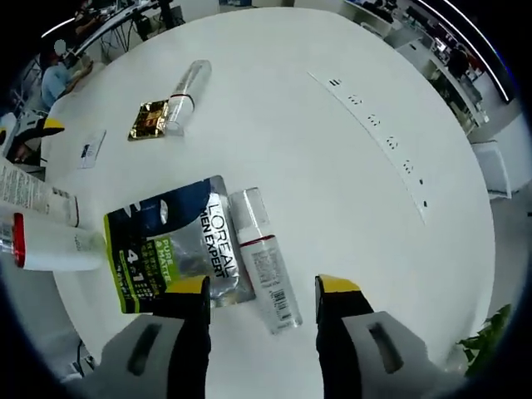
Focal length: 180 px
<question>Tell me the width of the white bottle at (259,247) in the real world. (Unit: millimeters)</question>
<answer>26mm</answer>
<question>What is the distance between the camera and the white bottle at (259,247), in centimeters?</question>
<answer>12.4cm</answer>
